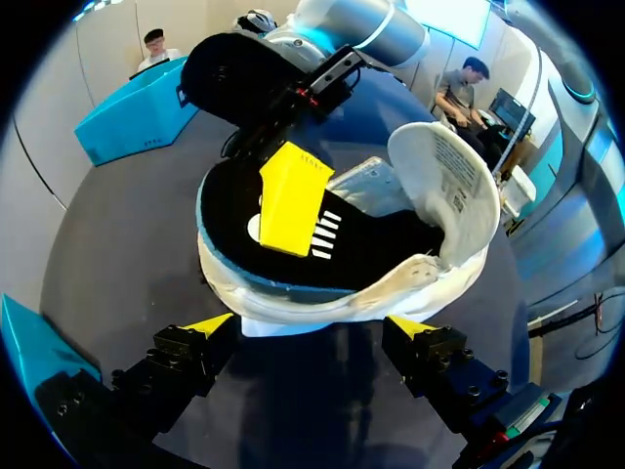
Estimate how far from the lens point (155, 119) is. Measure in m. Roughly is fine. 0.25 metres
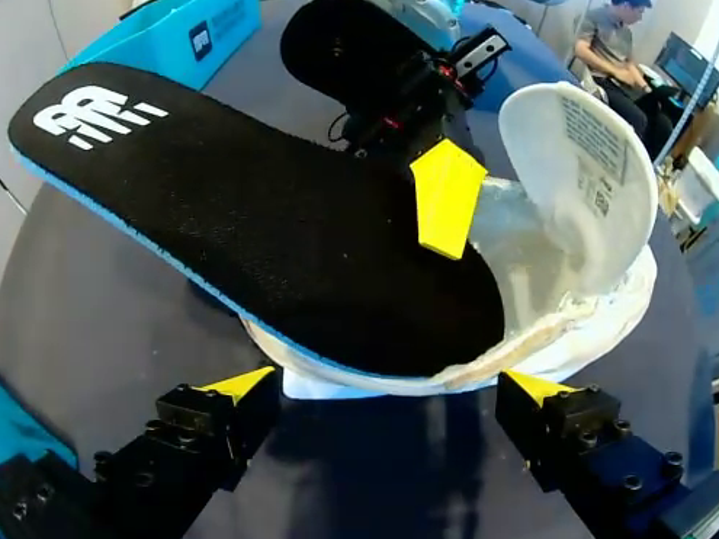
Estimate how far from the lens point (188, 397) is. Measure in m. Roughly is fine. 0.07 metres
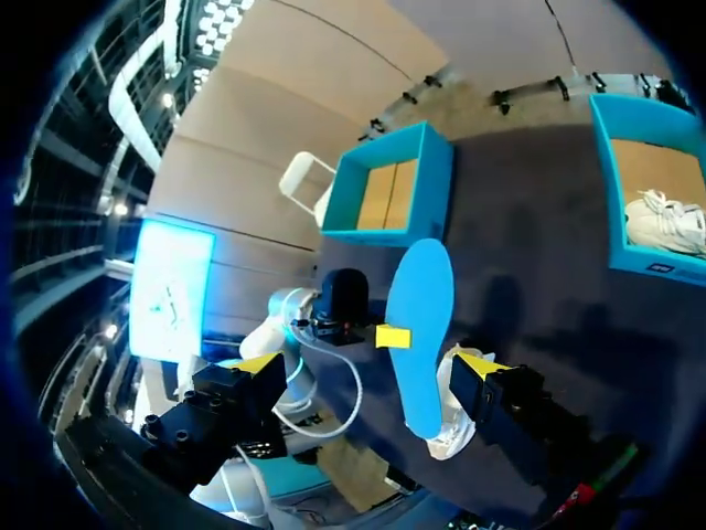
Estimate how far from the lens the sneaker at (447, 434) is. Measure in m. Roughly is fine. 0.34 metres
